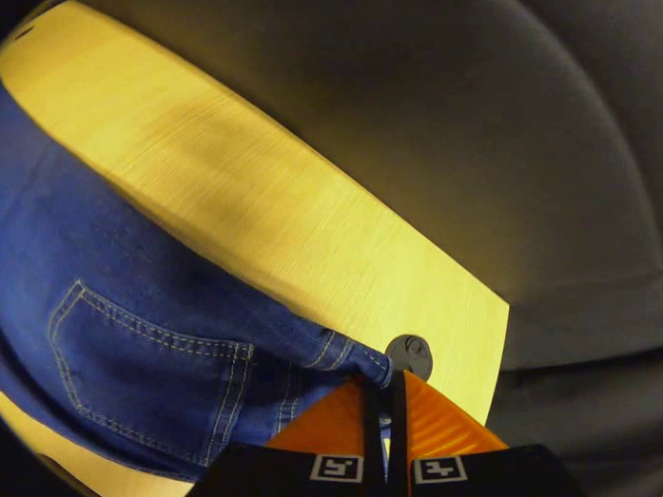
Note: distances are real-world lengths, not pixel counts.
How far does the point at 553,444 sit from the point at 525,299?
32.7 centimetres

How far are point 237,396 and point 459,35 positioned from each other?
0.858ft

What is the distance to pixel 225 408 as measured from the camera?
0.162m

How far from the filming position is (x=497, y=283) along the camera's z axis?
0.313 meters

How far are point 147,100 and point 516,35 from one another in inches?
11.39

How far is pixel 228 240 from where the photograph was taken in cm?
21.6

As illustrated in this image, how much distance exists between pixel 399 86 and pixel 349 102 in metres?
0.043

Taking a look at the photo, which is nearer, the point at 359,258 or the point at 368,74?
the point at 368,74

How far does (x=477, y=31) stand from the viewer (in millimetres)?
95

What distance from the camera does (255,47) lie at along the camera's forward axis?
17.2 centimetres

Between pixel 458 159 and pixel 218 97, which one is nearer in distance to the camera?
pixel 458 159

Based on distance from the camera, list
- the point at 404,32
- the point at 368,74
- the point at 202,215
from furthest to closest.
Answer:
the point at 202,215 > the point at 368,74 > the point at 404,32

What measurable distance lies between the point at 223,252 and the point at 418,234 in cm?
19.6

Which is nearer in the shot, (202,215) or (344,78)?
(344,78)

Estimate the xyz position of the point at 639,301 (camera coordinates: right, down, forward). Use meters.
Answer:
(0.319, 0.068, 0.192)

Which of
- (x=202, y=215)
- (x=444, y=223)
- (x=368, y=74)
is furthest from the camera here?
(x=444, y=223)

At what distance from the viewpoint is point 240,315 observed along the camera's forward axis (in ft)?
0.612

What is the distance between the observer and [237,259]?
21.4 centimetres

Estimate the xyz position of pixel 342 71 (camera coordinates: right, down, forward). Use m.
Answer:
(0.002, -0.125, 0.162)

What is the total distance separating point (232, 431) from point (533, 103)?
28.0 centimetres

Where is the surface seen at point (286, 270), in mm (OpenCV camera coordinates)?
(-34, 19, 229)

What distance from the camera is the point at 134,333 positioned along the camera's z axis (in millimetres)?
158

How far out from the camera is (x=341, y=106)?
7.68 inches
